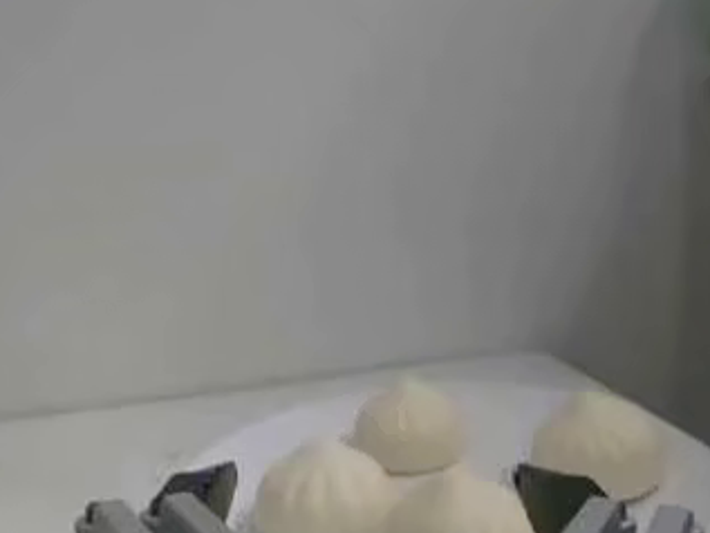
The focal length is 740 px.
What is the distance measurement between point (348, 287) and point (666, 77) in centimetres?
39.3

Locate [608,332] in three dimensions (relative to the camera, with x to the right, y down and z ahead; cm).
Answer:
(27.5, 7.3, 80.8)

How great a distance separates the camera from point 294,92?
27.48 inches

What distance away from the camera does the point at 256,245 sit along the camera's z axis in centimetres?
71.2

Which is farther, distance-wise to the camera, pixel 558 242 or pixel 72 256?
pixel 558 242

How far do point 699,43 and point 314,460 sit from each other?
2.066 feet

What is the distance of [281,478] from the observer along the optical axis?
0.409 meters

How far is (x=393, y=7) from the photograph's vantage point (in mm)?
705

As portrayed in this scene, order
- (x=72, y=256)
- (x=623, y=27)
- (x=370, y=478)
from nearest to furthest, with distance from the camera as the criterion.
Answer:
1. (x=370, y=478)
2. (x=72, y=256)
3. (x=623, y=27)

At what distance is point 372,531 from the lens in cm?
38.7

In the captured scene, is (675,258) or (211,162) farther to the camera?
(675,258)

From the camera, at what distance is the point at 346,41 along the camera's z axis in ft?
2.298

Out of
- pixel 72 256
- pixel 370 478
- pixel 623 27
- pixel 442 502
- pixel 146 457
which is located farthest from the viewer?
pixel 623 27

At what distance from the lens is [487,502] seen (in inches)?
13.44

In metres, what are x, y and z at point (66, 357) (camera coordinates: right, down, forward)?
(-0.272, 0.086, 0.689)

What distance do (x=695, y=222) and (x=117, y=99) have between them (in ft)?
1.989

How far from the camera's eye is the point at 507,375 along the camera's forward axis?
0.707 meters

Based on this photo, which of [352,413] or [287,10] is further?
[287,10]

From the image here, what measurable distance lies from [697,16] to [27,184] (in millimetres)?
678

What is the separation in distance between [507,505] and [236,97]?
469 millimetres

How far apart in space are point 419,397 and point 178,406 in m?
0.269

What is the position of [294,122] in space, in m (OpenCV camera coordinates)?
(-0.057, -0.134, 0.702)

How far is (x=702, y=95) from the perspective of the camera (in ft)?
2.591
